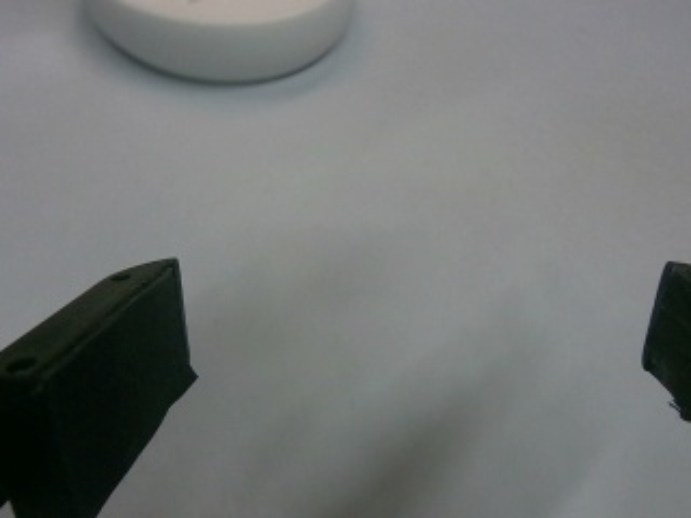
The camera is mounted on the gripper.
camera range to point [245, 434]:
13.0 centimetres
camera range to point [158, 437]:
12.9 centimetres
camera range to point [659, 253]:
17.8 centimetres
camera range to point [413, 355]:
14.7 centimetres
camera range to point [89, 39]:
20.8 centimetres
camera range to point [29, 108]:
18.4 centimetres
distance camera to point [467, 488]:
12.8 centimetres
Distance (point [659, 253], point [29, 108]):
25.1 centimetres
